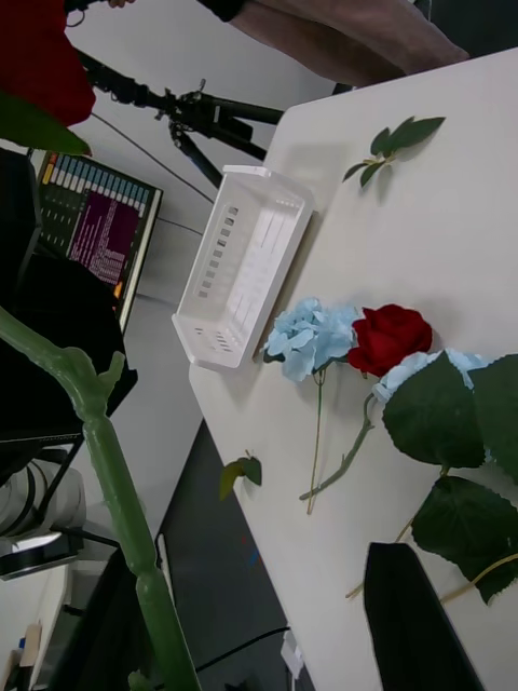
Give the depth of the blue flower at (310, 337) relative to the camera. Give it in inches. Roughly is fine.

about 20 inches

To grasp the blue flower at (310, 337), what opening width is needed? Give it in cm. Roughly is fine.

about 12 centimeters

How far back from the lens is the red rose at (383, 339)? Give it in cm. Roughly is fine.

about 44 centimeters

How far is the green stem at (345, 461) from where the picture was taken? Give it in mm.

about 532 millimeters

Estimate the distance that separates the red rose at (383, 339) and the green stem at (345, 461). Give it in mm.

about 178 millimeters

